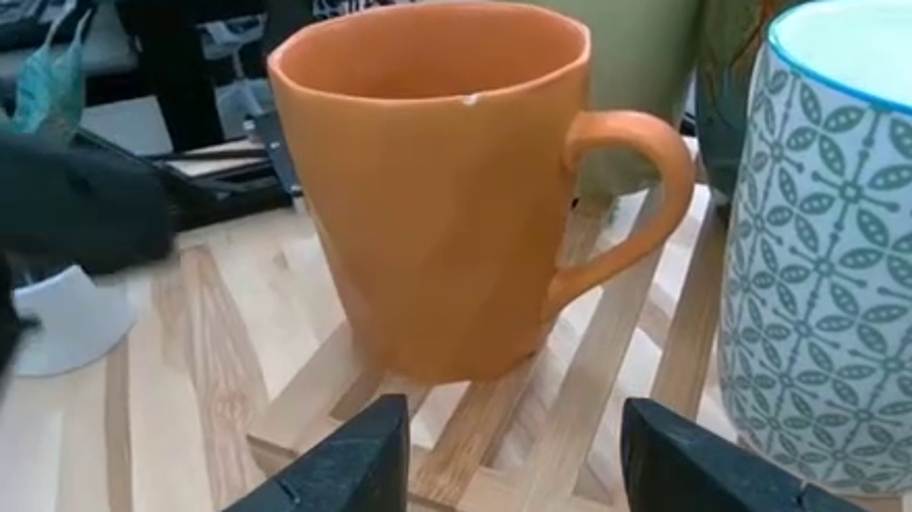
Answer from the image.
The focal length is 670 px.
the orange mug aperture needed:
9.9 centimeters.
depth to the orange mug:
16.0 centimeters.
